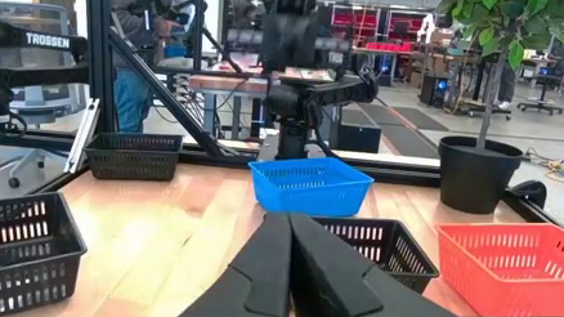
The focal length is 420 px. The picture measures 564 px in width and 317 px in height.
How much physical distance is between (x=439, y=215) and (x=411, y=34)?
154.37 inches

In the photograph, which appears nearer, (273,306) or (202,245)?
(273,306)

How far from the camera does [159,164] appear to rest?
661 mm

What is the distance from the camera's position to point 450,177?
673 mm

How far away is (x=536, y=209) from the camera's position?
2.159 ft

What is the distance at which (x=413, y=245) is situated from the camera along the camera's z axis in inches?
16.90

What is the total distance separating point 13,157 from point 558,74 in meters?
4.814

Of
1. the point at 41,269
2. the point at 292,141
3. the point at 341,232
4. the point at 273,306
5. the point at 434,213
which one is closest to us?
the point at 273,306

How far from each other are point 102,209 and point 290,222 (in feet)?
1.748

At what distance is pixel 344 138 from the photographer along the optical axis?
2.326 meters

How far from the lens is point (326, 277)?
0.076 metres

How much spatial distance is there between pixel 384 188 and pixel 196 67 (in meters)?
1.448

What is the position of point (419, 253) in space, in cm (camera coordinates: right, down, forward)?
(13.3, 9.2, 41.4)

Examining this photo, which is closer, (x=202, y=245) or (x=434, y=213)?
(x=202, y=245)

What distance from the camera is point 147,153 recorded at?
65.8 cm

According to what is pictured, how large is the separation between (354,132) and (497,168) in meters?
1.691

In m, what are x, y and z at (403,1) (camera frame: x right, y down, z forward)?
(1.084, -1.405, 3.827)

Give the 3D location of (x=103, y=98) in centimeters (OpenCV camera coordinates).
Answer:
(-32.8, -11.0, 74.2)

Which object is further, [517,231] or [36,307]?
[517,231]

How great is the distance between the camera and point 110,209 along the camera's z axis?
1.854 ft

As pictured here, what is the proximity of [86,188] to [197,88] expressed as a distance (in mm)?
1327

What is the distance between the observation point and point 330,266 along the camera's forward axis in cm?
7.7

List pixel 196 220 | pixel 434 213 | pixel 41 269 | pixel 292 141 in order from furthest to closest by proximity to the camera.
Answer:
pixel 292 141 > pixel 434 213 > pixel 196 220 > pixel 41 269
